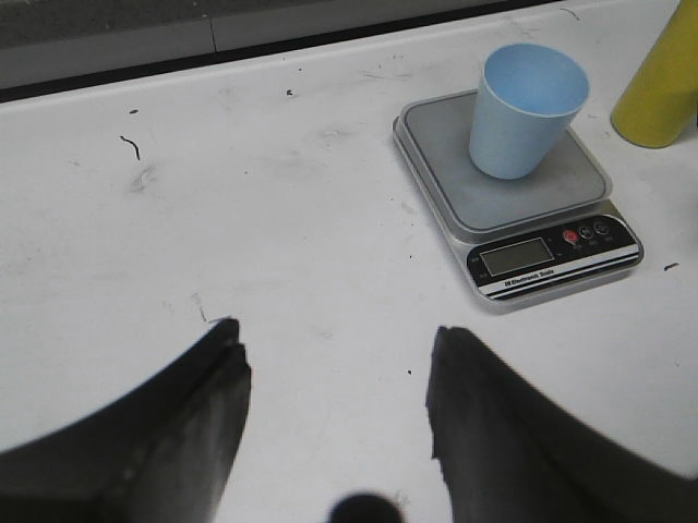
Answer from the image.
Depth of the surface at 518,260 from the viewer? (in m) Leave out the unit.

0.411

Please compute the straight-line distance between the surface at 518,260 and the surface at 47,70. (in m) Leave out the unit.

0.457

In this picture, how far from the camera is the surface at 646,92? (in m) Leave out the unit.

0.483

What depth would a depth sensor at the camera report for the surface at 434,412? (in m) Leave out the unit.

0.118

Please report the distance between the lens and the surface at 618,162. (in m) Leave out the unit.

0.503

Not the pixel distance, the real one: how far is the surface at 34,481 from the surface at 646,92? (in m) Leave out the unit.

0.542

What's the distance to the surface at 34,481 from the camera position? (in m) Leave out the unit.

0.061

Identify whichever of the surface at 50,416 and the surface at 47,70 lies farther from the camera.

surface at 47,70

